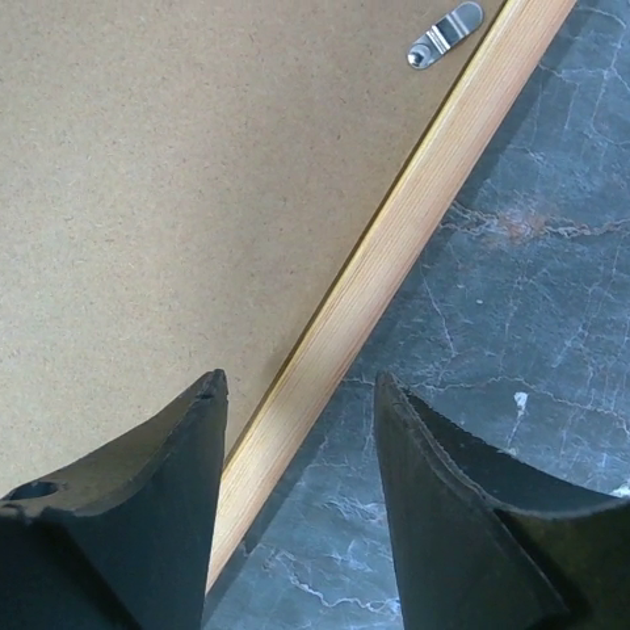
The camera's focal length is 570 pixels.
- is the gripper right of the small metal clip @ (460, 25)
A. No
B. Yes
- A. No
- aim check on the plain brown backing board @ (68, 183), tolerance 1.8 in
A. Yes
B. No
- B. No
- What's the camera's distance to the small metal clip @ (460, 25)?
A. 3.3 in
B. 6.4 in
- B. 6.4 in
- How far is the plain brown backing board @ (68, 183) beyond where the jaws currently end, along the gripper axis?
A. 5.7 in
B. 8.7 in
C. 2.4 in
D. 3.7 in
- C. 2.4 in
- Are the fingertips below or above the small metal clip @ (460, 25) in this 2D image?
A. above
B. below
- B. below
